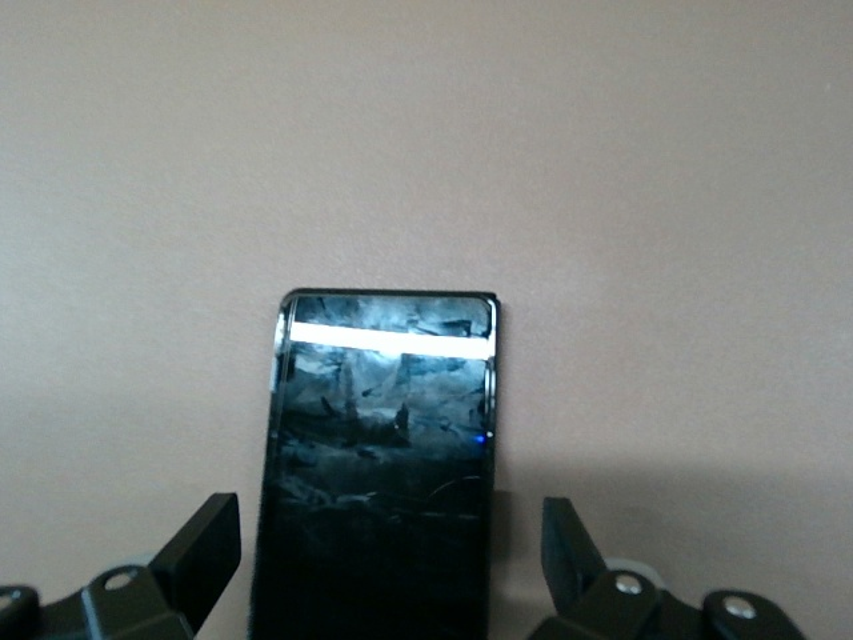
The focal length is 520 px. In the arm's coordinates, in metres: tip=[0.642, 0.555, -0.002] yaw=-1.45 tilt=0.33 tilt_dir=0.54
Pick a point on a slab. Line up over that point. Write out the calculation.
Slab: pixel (380, 455)
Where the gripper would land: (395, 509)
Gap right in the picture ≈ -0.003 m
Gap up in the picture ≈ 0.017 m
Picture right, in the arm's axes = (cos(yaw), sin(yaw)) = (cos(-1.45), sin(-1.45)) = (0.121, -0.993)
Picture up, in the arm's axes = (-sin(yaw), cos(yaw)) = (0.993, 0.121)
Move = gap right × picture right + gap up × picture up = -0.003 × (0.121, -0.993) + 0.017 × (0.993, 0.121) = (0.017, 0.005) m
New position = tip + move = (0.642, 0.555) + (0.017, 0.005) = (0.659, 0.560) m
Length of the move = √(0.017² + 0.005²) = 0.018 m
Lined up before moving (within 0.02 m)? 0.018 < 0.02, so yes
